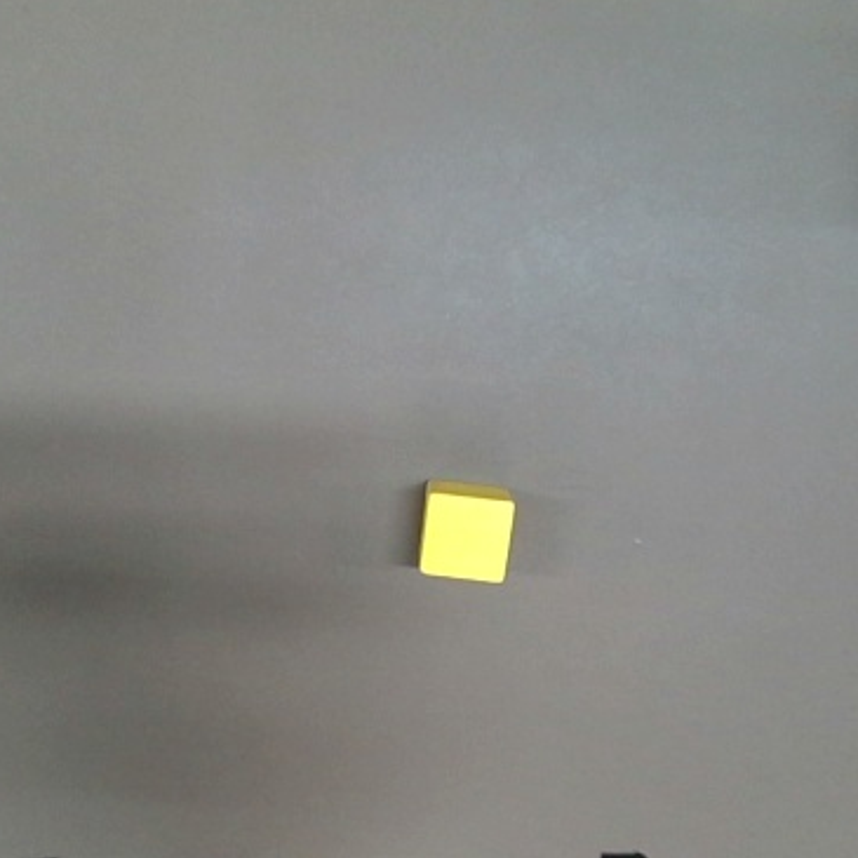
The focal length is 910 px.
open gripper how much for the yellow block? 50mm
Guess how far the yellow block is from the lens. 521mm
